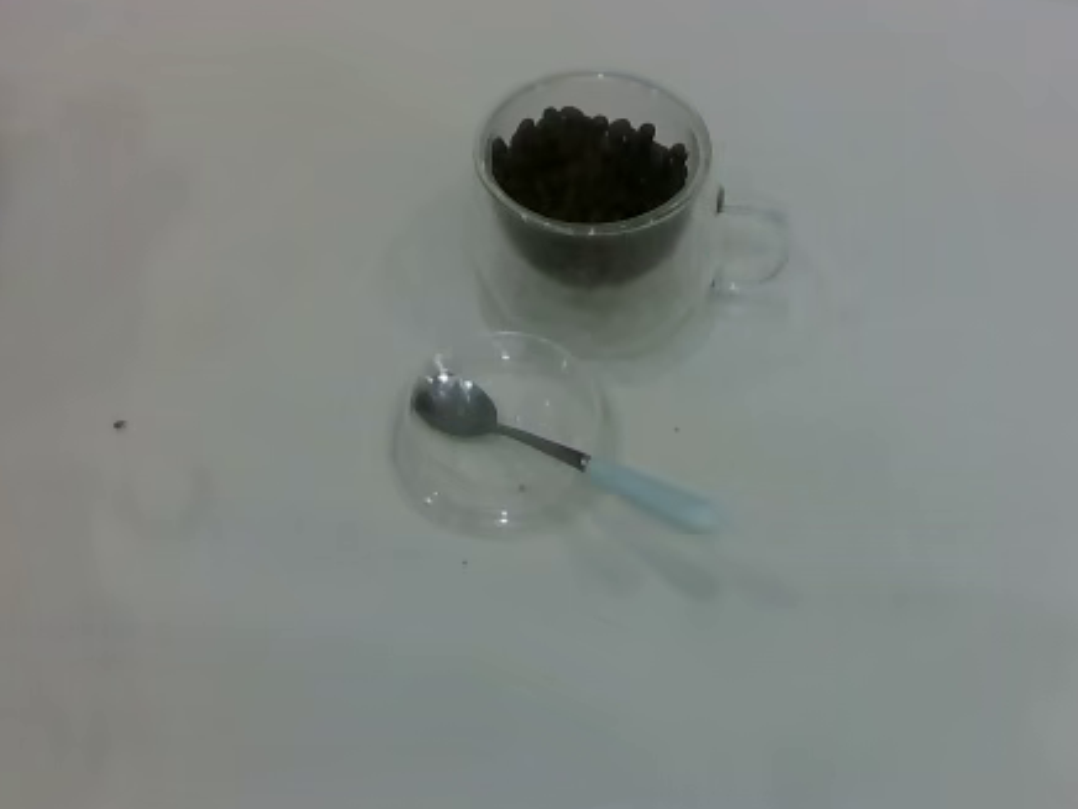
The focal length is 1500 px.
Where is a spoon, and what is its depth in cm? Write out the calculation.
Pixel: (446, 399)
Endpoints: (416, 384), (699, 531)
Size in the image = √((699 - 416)² + (531 - 384)²) = 319 px
Actual size ≈ 12.5 cm
Depth = focal length × actual size / size in the image = 1500 × 12.5 / 319 = 58.8 cm
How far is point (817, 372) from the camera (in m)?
0.597
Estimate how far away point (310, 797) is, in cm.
49.8
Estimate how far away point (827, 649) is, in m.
0.531
